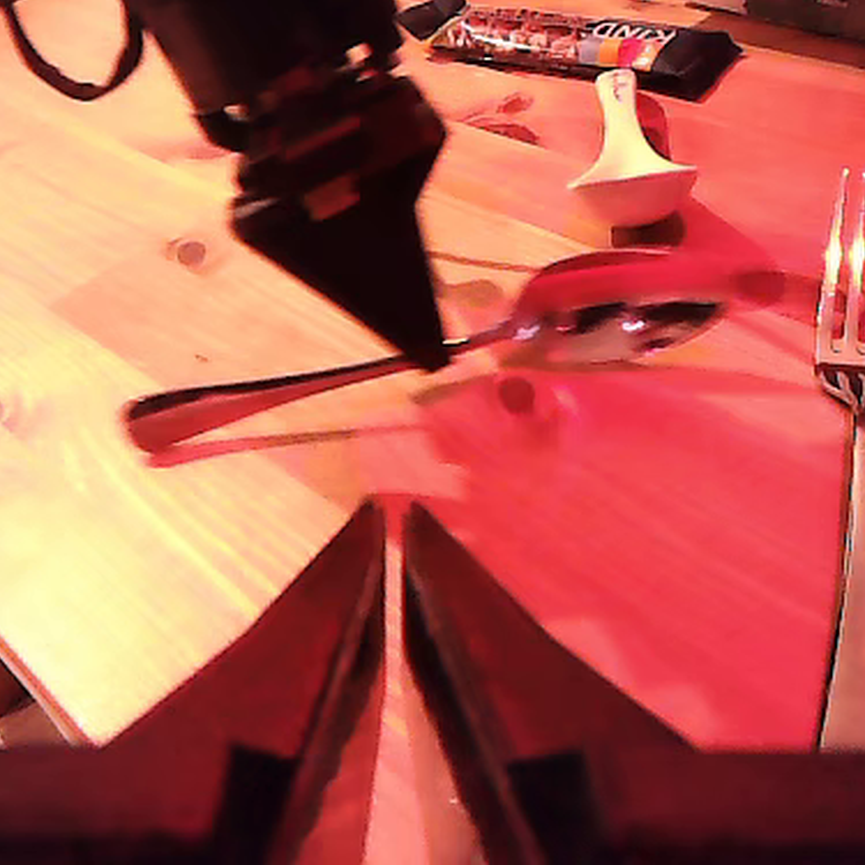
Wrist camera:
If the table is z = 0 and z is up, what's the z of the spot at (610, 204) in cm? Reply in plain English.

The spot at (610, 204) is 2.3 centimeters above the table.

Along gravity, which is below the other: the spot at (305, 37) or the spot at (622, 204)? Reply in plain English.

The one that's lower is the spot at (622, 204).

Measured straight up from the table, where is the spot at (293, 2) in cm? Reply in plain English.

Measured up from the table, the spot at (293, 2) is at 13.9 centimeters.

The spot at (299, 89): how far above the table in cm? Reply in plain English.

Measured up from the table, the spot at (299, 89) is at 12.0 centimeters.

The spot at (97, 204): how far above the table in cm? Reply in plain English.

Relative to the table, the height of the spot at (97, 204) is 0.0 centimeters.

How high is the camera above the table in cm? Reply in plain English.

The camera is 23.0 centimeters above the table.

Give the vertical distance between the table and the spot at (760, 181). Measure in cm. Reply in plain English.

Measured up from the table, the spot at (760, 181) is at 0.0 centimeters.

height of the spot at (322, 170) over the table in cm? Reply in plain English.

Measured up from the table, the spot at (322, 170) is at 10.1 centimeters.

